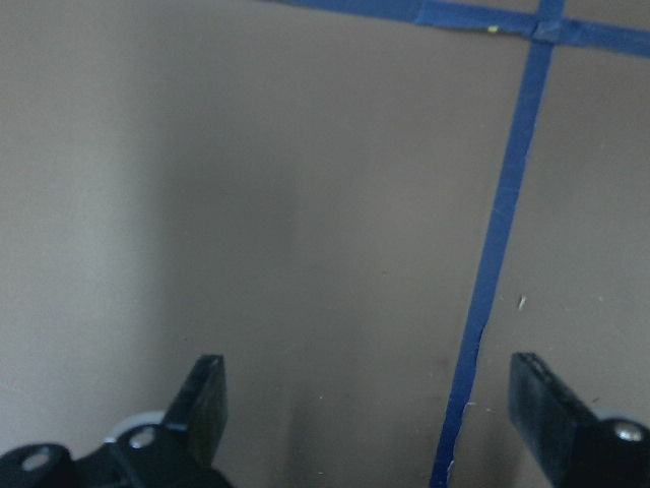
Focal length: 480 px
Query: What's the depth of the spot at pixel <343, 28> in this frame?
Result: Maybe 18.7 cm.
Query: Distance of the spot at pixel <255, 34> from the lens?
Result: I'd say 18.7 cm.
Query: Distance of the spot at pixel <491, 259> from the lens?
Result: Looks like 21.1 cm.
